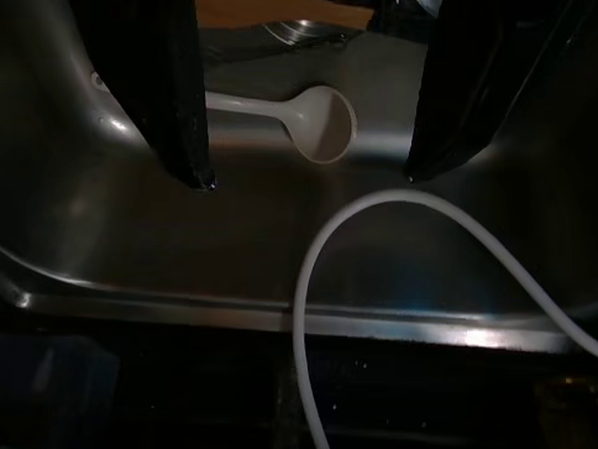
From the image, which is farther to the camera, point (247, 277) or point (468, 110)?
point (247, 277)

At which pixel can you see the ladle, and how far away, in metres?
(324, 125), 0.493 metres

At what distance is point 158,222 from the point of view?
477 mm

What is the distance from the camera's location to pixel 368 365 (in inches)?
18.97

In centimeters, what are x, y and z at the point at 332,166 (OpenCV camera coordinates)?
(3.4, -5.9, 51.5)

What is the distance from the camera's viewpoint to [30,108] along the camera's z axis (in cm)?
40.3

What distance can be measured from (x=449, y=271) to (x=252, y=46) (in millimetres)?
272

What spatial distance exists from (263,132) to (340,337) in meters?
0.22

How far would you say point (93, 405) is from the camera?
451 mm

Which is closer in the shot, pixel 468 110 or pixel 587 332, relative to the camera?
pixel 468 110

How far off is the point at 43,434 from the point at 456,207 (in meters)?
0.42

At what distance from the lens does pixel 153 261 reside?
1.505 ft

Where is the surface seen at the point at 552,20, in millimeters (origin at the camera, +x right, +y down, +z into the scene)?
(33, -26, 67)

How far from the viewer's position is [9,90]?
37.6 centimetres

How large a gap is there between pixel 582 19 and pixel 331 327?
401mm

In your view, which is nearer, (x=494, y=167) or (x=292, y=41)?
(x=292, y=41)

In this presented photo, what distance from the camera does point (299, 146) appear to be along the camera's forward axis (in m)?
0.51

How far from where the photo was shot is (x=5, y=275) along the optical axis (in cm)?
41.1
